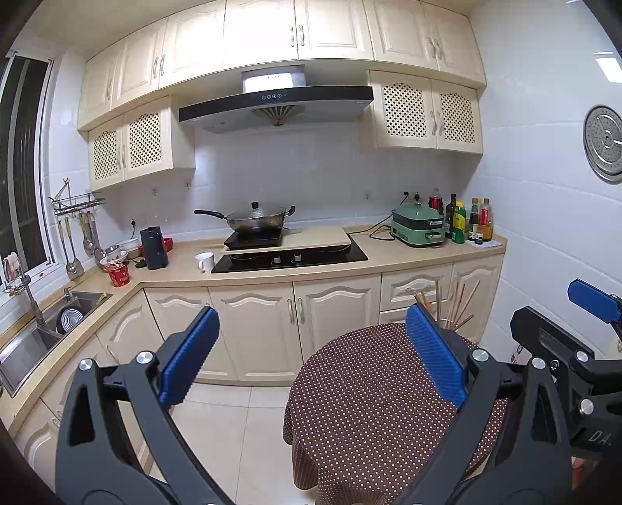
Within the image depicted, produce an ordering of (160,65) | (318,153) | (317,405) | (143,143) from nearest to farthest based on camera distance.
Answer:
1. (317,405)
2. (160,65)
3. (143,143)
4. (318,153)

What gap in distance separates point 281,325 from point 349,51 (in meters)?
1.361

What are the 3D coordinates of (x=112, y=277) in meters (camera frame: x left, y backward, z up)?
(1.004, -0.890, -0.191)

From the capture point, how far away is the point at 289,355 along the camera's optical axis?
3.798 feet

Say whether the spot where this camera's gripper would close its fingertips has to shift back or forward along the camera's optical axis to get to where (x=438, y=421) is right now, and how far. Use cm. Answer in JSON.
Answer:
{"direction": "forward", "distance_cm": 23.0}

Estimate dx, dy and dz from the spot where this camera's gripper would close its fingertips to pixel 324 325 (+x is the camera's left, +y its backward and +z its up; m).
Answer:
(-0.057, -0.977, -0.380)

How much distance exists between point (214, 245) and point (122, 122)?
1.029 metres

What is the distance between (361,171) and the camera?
146.7 centimetres

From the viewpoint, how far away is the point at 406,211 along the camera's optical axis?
49.37 inches

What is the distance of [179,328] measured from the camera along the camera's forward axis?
3.556ft

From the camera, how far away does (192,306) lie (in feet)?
3.437

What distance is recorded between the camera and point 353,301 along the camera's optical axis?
1.078m

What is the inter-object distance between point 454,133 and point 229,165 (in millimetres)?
1383

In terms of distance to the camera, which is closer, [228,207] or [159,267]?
[159,267]

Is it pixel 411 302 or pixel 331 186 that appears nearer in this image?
pixel 411 302

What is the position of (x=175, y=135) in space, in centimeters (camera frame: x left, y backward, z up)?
(76.6, -109.3, 58.3)

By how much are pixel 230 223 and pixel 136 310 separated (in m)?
0.682

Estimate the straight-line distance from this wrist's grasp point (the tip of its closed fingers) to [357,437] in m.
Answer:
0.456

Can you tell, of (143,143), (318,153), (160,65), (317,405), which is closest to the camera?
(317,405)

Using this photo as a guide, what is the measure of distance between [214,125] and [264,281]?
876 mm

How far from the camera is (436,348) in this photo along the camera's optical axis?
78 mm

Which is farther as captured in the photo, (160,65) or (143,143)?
(143,143)

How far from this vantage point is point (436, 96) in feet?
3.435

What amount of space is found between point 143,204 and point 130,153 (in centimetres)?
49.9

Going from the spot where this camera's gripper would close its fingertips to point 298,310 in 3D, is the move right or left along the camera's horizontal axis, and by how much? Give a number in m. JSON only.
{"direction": "left", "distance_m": 0.064}

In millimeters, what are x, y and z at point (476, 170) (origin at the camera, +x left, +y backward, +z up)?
(-1065, -1252, 449)

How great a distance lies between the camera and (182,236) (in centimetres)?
153.5
